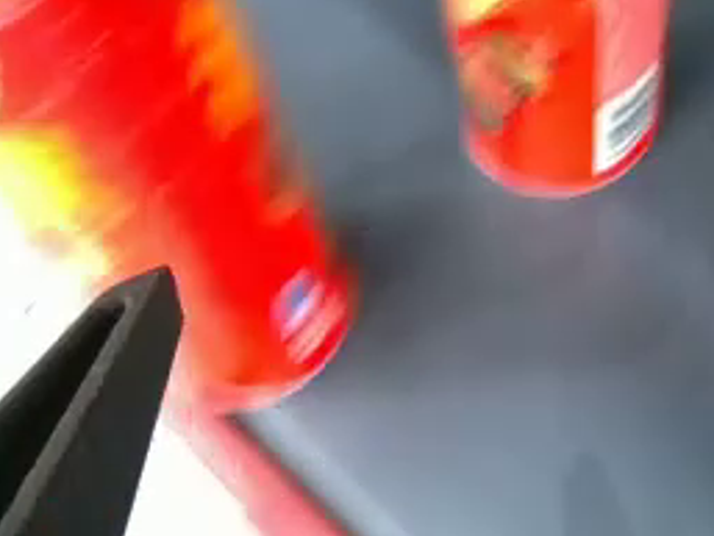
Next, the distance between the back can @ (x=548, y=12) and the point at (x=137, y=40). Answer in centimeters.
~11.4 cm
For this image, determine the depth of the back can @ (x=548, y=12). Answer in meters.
~0.229 m
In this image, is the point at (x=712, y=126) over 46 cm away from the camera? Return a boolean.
false
